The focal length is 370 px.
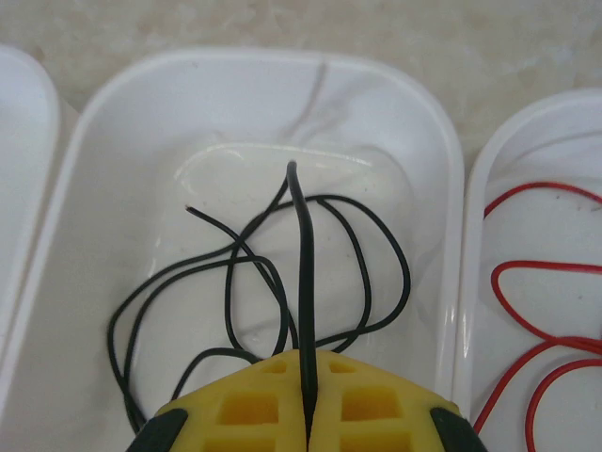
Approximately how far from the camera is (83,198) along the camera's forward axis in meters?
0.162

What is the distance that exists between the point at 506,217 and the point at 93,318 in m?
0.213

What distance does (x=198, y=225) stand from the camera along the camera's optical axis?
0.685ft

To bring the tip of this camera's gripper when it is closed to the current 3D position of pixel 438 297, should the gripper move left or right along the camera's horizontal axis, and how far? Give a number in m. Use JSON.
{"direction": "right", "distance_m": 0.048}

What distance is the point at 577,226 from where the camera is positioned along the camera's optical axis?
0.615 feet

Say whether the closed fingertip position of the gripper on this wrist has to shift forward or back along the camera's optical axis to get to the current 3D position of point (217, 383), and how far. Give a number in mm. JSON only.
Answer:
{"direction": "back", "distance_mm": 21}

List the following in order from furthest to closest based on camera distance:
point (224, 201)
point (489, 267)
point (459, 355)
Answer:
1. point (224, 201)
2. point (489, 267)
3. point (459, 355)

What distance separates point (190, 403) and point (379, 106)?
142 millimetres

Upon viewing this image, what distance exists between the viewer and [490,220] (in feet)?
0.632

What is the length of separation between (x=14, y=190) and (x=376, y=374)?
25.1cm

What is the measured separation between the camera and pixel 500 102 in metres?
0.210

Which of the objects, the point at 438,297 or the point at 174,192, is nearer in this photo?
the point at 438,297

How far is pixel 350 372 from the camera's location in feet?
0.253

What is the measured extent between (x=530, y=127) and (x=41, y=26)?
0.312 meters

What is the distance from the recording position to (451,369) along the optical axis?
0.123m

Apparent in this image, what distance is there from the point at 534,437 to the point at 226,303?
0.161m

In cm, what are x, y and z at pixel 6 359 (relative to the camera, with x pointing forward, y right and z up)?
(14.0, -11.3, -4.9)

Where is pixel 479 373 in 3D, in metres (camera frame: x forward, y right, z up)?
(0.178, 0.086, -0.069)

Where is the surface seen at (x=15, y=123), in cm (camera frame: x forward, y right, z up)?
(22.9, -17.9, 6.7)

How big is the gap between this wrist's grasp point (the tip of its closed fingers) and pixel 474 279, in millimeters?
72

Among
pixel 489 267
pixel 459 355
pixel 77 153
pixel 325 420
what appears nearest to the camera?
pixel 325 420

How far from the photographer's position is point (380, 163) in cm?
19.9

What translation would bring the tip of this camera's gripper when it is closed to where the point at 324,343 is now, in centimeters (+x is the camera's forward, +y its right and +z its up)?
(9.4, 1.1, -2.2)

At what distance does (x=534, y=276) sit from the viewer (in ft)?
0.607

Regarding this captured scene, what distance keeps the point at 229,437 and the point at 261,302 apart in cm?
14.0

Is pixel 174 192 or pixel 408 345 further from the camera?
pixel 174 192

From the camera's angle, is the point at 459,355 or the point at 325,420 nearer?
the point at 325,420
